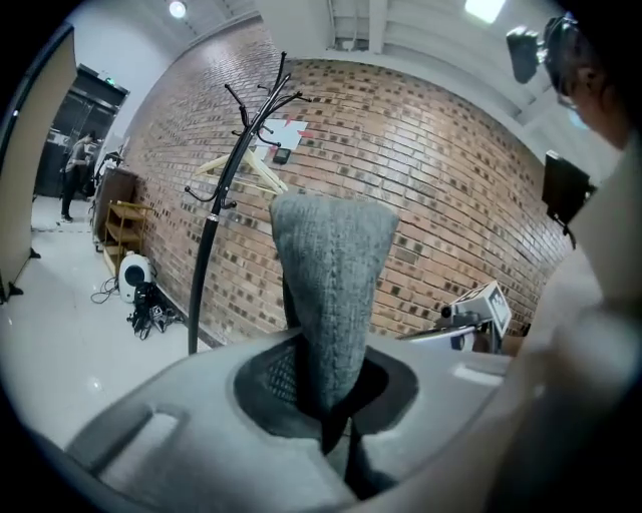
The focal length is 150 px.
How far does the rack at 223,200 lie from the point of view of this shot? No need to be exact. Reply in plain English. The depth is 0.50 m.
How far does the surface at 445,162 lie from the point of view of this shot? No need to be exact. Reply in plain English. The depth is 0.64 m.
How far does the surface at 385,313 lie from the point of view of this shot? No need to be exact. Reply in plain English. The depth is 0.72 m.
How far does the surface at 419,140 lie from the point of view of this shot? No need to be exact. Reply in plain English. The depth is 0.65 m.
How far does the surface at 257,149 lie from the point of view of this shot? No need to be exact. Reply in plain English. The depth is 0.79 m.
